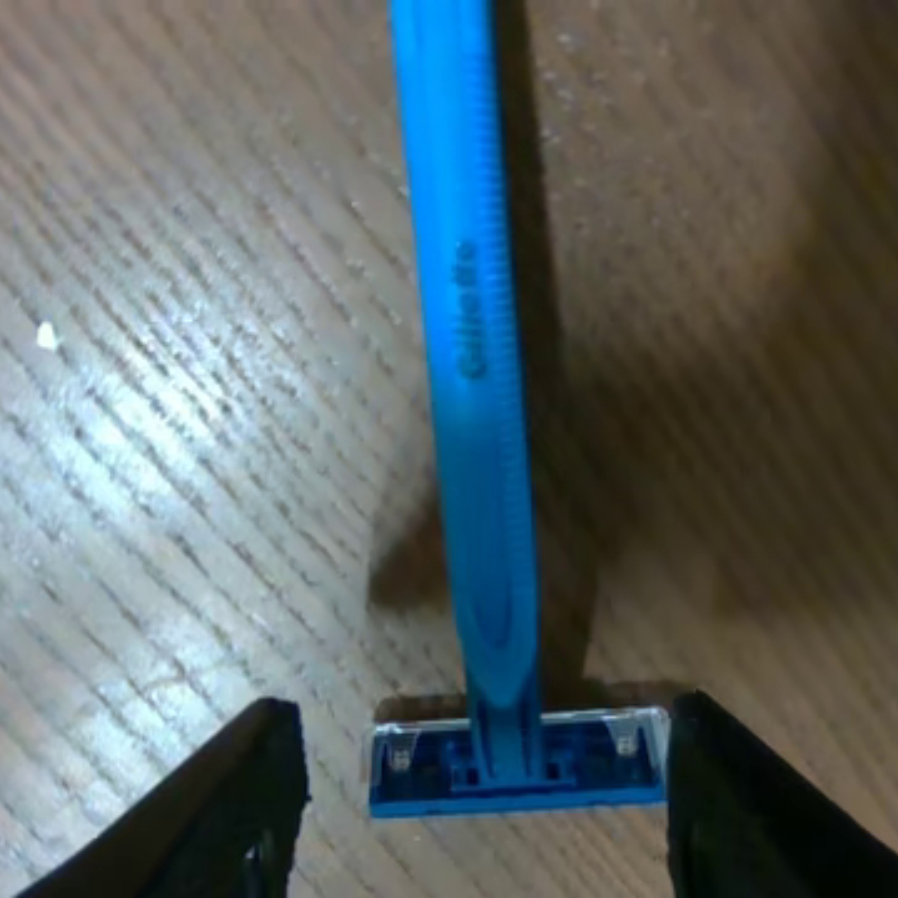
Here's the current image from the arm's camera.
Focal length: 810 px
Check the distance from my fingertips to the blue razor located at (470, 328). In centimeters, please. 5 cm.
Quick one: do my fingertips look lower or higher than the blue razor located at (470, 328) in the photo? Lower.
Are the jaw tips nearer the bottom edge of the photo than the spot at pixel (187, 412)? Yes.
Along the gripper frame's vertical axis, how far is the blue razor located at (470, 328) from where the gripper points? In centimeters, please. 5 cm up.
